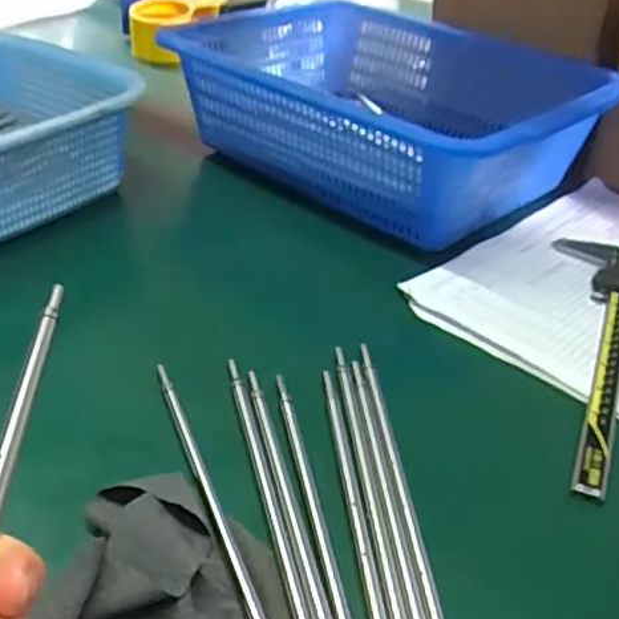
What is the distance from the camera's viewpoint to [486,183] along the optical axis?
563mm

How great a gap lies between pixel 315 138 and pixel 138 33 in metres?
0.399

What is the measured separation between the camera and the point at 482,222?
1.991 feet

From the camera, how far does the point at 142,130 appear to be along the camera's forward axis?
0.768 meters

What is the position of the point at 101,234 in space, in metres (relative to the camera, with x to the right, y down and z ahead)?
(-0.176, -0.063, 0.630)

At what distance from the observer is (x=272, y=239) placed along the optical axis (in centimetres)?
63.7

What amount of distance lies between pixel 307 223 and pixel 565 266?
204 mm

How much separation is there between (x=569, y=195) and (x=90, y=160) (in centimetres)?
40.8

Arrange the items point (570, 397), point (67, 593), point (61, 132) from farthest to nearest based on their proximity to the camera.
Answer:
point (61, 132)
point (570, 397)
point (67, 593)

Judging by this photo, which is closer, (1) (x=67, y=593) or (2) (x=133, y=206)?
(1) (x=67, y=593)

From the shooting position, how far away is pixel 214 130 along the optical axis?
2.297 feet

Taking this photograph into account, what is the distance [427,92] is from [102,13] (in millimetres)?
520

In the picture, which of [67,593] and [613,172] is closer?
[67,593]

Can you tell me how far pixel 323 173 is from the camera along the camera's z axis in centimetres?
62.3

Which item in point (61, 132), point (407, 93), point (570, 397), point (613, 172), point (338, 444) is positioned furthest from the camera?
point (407, 93)

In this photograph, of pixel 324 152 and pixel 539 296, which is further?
pixel 324 152

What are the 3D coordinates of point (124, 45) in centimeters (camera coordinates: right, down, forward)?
(-24.1, -34.3, 98.1)

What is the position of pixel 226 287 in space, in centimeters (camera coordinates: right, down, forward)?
(-7.3, -1.9, 65.7)

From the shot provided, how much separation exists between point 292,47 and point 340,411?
1.541 ft

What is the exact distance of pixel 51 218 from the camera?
0.569 m

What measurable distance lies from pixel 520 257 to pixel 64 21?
0.752 m

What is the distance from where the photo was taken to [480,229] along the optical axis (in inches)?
23.74

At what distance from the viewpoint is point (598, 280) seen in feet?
1.789
